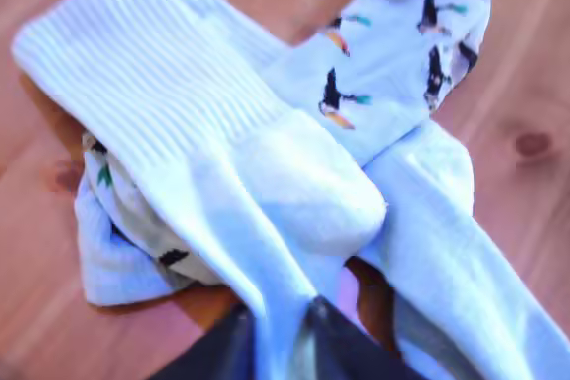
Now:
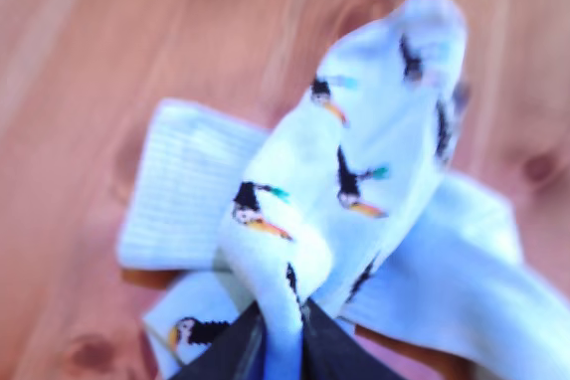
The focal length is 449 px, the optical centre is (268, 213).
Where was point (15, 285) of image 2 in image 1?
[28, 104]
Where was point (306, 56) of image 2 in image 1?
out of view
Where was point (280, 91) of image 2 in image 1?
[311, 13]
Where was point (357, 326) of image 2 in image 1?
hidden
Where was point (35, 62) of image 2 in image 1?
out of view
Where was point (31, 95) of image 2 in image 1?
out of view
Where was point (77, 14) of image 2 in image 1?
out of view
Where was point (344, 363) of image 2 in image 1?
on the gripper
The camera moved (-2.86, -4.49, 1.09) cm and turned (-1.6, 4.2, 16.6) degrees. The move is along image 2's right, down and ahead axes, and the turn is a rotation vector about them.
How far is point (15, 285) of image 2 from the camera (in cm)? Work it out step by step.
Match in image 1: (28, 104)
Lens distortion: small
Without the rotation = (28, 104) rotated by (1.6, -4.2, -16.6) degrees = (-42, 167)
Shift in y = 167 - 285 = -118 px
Pixels from centre = 167 - 213 = -46 px
Depth = (focal length × move down - pixels from centre × move ahead) / shift = (449 × (-4.49) - (-46) × 1.09) / (-118) = (-2016.01 - (-50.14)) / (-118) = -1965.87 / (-118) = 16.7 cm
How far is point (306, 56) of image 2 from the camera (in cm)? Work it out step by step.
Match in image 1: out of view, so can't triangulate
Depth ≈ 20.4 cm
